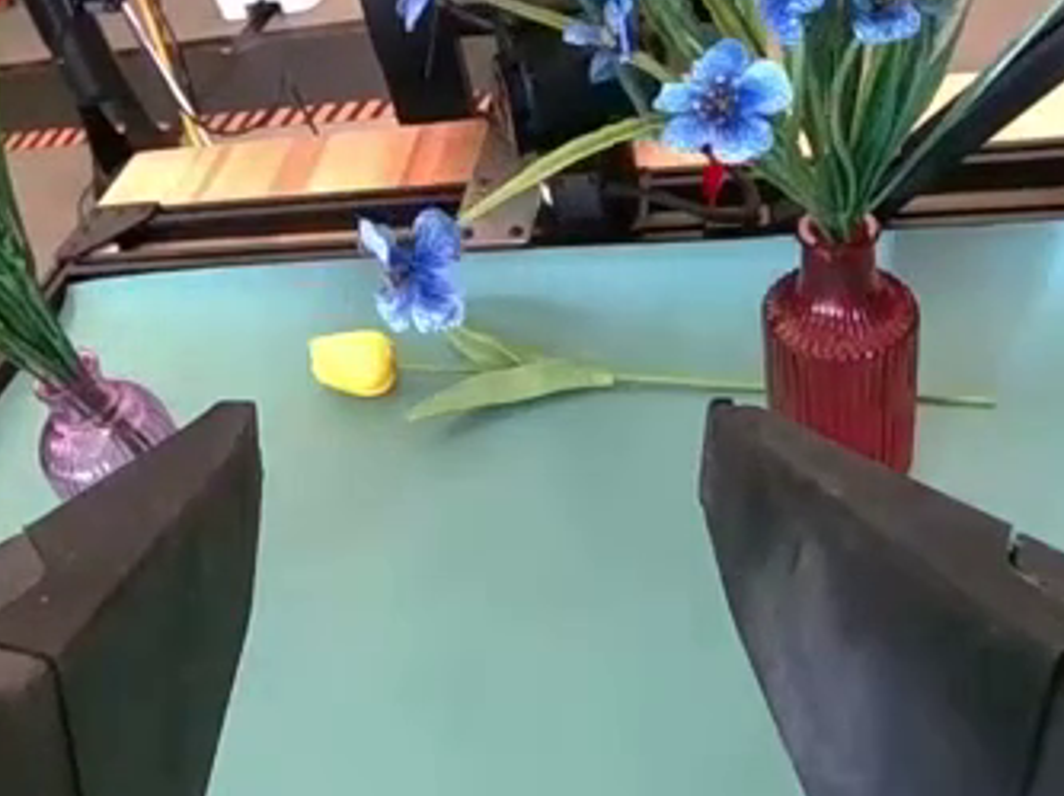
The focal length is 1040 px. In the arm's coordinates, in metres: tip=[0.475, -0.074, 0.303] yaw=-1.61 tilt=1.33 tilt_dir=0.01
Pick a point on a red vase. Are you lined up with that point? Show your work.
Red vase: pixel (838, 340)
Spot straight below the gripper: below the picture
Gap right in the picture ≈ 0.120 m
Gap up in the picture ≈ 0.232 m
Picture right, in the arm's axes = (cos(yaw), sin(yaw)) = (cos(-1.61), sin(-1.61)) = (-0.039, -0.999)
Picture up, in the arm's axes = (-sin(yaw), cos(yaw)) = (0.999, -0.039)
Move = gap right × picture right + gap up × picture up = 0.120 × (-0.039, -0.999) + 0.232 × (0.999, -0.039) = (0.227, -0.129) m
Goal = tip + move = (0.475, -0.074) + (0.227, -0.129) = (0.702, -0.203) m
Length of the move = √(0.227² + (-0.129)²) = 0.261 m
Lined up (within 0.02 m)? 0.261 ≥ 0.02, so no
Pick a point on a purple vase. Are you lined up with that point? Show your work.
Purple vase: pixel (100, 433)
Spot straight below the gripper: below the picture
Gap right in the picture ≈ -0.185 m
Gap up in the picture ≈ 0.251 m
Picture right, in the arm's axes = (cos(yaw), sin(yaw)) = (cos(-1.61), sin(-1.61)) = (-0.039, -0.999)
Picture up, in the arm's axes = (-sin(yaw), cos(yaw)) = (0.999, -0.039)
Move = gap right × picture right + gap up × picture up = -0.185 × (-0.039, -0.999) + 0.251 × (0.999, -0.039) = (0.258, 0.175) m
Goal = tip + move = (0.475, -0.074) + (0.258, 0.175) = (0.733, 0.101) m
Length of the move = √(0.258² + 0.175²) = 0.312 m
Lined up (within 0.02 m)? 0.312 ≥ 0.02, so no
